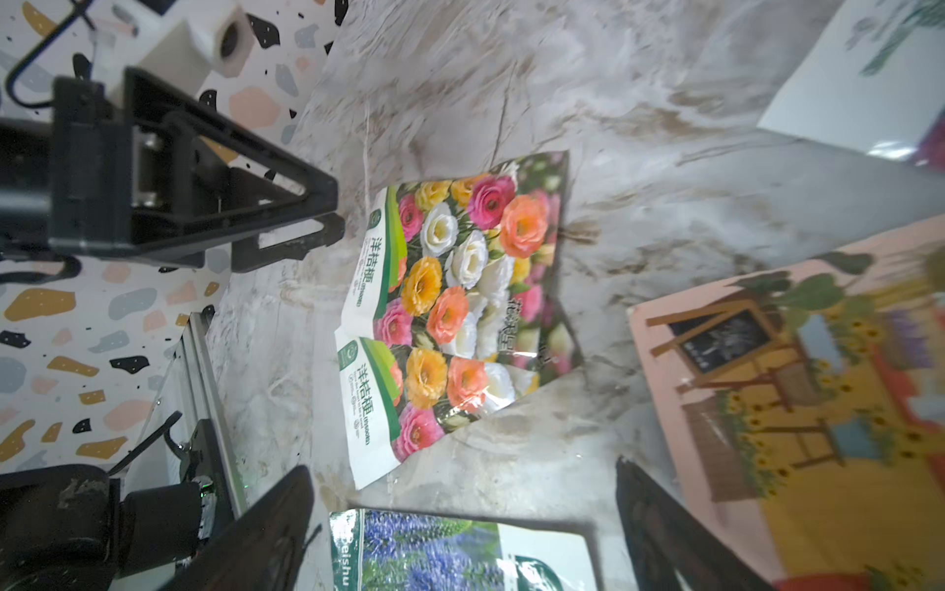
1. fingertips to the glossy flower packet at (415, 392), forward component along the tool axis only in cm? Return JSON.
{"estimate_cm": 10.1}
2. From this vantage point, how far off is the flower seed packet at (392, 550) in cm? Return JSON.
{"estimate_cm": 19.6}
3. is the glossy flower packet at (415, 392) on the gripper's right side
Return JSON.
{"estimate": false}
